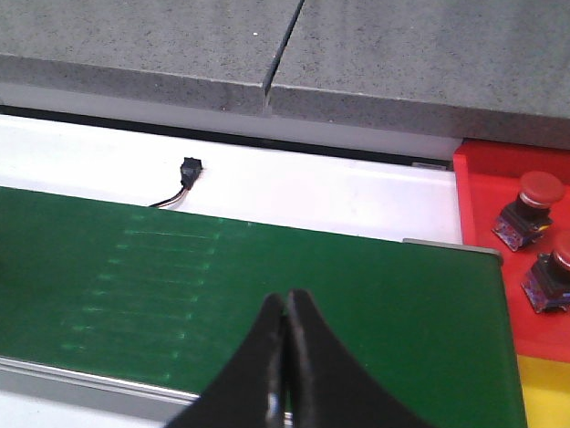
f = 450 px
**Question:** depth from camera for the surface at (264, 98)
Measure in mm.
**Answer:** about 493 mm

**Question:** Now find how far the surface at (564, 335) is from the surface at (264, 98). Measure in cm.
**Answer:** about 36.4 cm

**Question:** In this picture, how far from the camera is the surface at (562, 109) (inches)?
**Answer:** about 17.8 in

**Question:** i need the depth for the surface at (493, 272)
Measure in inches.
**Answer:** about 13.9 in

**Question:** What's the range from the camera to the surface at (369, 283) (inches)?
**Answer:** about 13.6 in

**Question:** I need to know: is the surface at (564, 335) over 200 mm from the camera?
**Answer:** yes

